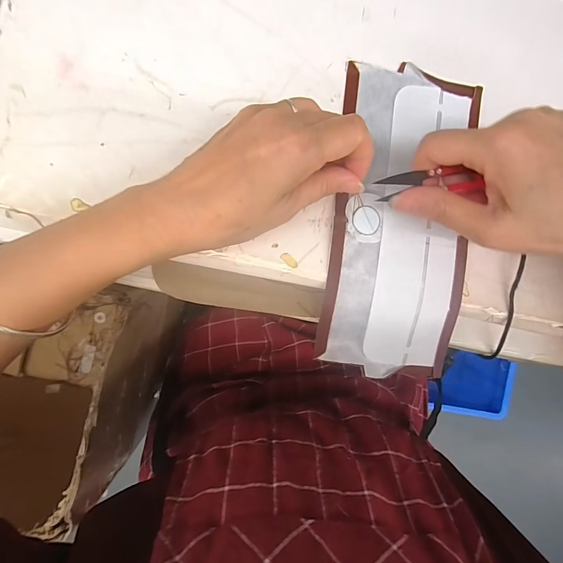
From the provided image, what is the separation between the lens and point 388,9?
9.65 inches

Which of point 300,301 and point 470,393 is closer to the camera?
point 300,301

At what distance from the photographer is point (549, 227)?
0.578 ft

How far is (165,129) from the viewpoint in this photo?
24.1 cm

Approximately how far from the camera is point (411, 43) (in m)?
0.248

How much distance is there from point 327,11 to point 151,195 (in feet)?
0.631

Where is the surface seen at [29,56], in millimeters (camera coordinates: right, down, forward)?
(-165, -148, 231)

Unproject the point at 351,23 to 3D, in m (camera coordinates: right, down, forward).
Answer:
(0.053, -0.194, 0.244)

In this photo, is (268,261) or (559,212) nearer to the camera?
(559,212)

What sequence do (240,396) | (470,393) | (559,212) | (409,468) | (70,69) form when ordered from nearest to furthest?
(559,212) → (70,69) → (409,468) → (240,396) → (470,393)

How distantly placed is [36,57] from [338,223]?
0.229 m

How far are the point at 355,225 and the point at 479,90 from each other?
14.8cm

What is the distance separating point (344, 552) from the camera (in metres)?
0.195

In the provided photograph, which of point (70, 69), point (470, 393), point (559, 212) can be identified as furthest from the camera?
point (470, 393)

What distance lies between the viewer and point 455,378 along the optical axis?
3.283 feet

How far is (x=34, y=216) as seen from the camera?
0.236 metres

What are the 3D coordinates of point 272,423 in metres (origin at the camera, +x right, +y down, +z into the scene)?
(-0.006, 0.120, 0.284)

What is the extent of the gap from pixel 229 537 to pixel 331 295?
164 millimetres

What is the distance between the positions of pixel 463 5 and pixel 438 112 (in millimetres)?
86

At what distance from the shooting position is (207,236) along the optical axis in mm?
193

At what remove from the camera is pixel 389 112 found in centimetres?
24.6

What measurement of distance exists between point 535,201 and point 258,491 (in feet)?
0.806
